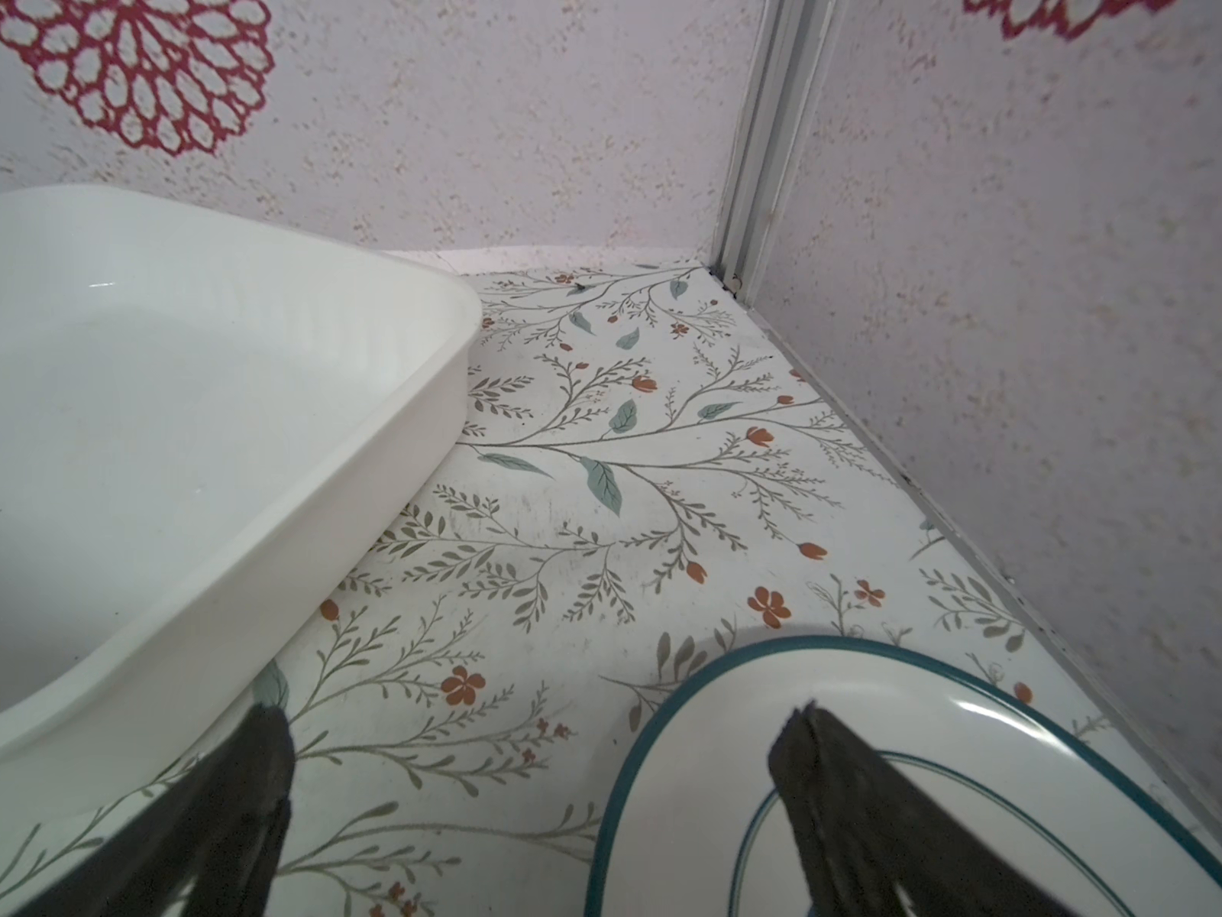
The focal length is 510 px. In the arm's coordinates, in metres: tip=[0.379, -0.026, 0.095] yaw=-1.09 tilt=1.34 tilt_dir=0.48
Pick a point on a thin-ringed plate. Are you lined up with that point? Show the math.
Thin-ringed plate: at (732, 778)
Where the gripper would land, going straight down: (548, 876)
Error right in the image ≈ 0.059 m
Error up in the image ≈ 0.025 m
Image right, in the arm's axes = (cos(yaw), sin(yaw)) = (cos(-1.09), sin(-1.09)) = (0.462, -0.887)
Image up, in the arm's axes = (-sin(yaw), cos(yaw)) = (0.887, 0.462)
Move = error right * image right + error up * image up = 0.059 * (0.462, -0.887) + 0.025 * (0.887, 0.462) = (0.049, -0.041) m
Goal = tip + move = (0.379, -0.026) + (0.049, -0.041) = (0.428, -0.067) m
Length of the move = sqrt(0.049^2 + (-0.041)^2) = 0.064 m
Lined up (within 0.02 m)? 0.064 >= 0.02, so no
